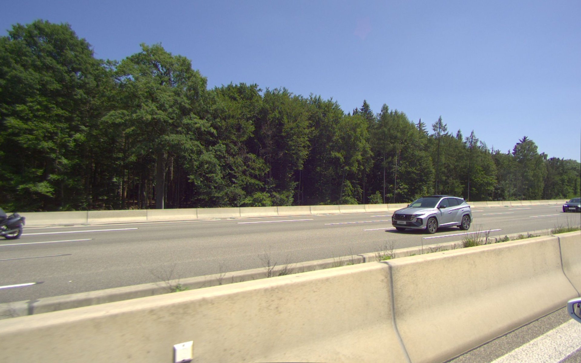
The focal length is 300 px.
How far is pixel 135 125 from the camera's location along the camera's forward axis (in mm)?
33066

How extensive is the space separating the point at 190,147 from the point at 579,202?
43.9 metres

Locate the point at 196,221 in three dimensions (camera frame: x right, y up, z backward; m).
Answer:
(-6.43, -2.43, -19.98)

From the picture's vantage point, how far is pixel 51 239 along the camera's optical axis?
11.7 meters

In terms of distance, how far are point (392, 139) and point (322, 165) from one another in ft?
74.2

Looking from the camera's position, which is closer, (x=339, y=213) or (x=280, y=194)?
(x=339, y=213)

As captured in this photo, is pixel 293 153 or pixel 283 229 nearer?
pixel 283 229

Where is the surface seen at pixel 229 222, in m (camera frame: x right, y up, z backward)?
(-4.01, -2.37, -18.98)

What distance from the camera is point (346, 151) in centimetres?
6254

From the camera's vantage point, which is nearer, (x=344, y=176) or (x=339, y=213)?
(x=339, y=213)

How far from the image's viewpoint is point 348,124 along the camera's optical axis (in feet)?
207

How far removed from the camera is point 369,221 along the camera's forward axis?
18.4 m

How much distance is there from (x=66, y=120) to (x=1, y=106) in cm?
990

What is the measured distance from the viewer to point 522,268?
12.3 ft

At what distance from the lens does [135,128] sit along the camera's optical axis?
1280 inches

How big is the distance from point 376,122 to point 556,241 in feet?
232

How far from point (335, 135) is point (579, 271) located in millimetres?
59667

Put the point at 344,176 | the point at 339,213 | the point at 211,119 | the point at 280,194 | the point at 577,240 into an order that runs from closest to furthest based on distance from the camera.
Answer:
the point at 577,240 < the point at 339,213 < the point at 211,119 < the point at 280,194 < the point at 344,176

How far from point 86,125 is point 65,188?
8576 millimetres

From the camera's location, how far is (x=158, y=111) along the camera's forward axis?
32735mm

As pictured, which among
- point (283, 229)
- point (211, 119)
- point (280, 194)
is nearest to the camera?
point (283, 229)

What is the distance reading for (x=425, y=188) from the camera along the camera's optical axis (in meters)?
73.8

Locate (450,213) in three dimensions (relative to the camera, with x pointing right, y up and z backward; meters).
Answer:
(7.60, -1.39, -14.36)
